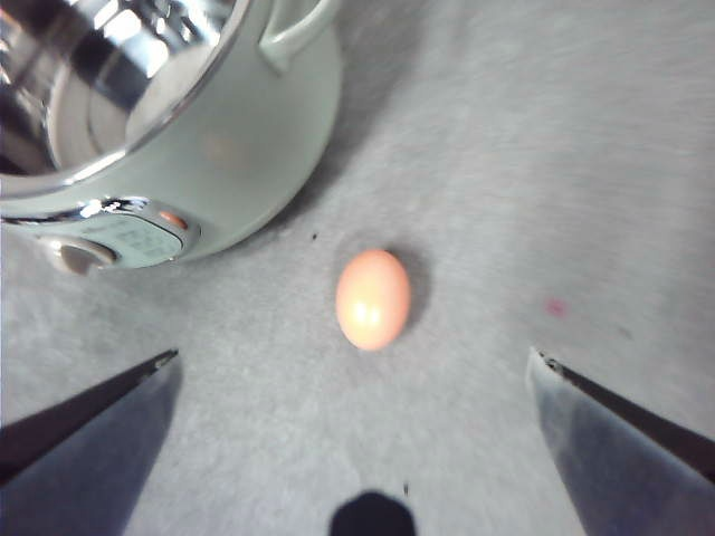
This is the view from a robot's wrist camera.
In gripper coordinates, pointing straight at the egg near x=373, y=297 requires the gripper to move down.
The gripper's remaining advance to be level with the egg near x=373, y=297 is 14.1 cm.
